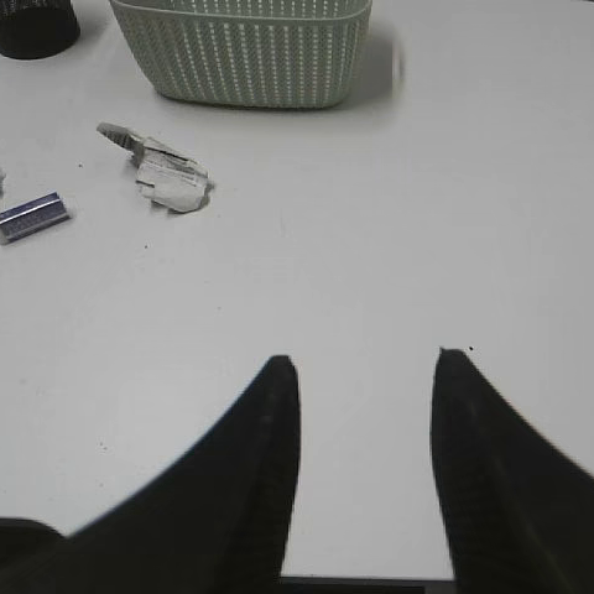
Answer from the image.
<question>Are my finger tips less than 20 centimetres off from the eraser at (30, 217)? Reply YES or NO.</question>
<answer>NO</answer>
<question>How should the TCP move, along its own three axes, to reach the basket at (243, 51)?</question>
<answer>left: 8.7 centimetres, up: 3.6 centimetres and forward: 39.0 centimetres</answer>
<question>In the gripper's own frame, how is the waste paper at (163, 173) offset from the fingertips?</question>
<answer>left: 14.6 centimetres, down: 4.6 centimetres and forward: 34.8 centimetres</answer>
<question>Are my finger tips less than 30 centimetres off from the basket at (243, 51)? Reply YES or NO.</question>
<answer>NO</answer>
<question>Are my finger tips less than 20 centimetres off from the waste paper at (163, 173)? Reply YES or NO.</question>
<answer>NO</answer>
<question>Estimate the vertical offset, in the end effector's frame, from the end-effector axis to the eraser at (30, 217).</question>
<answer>down: 6.3 centimetres</answer>
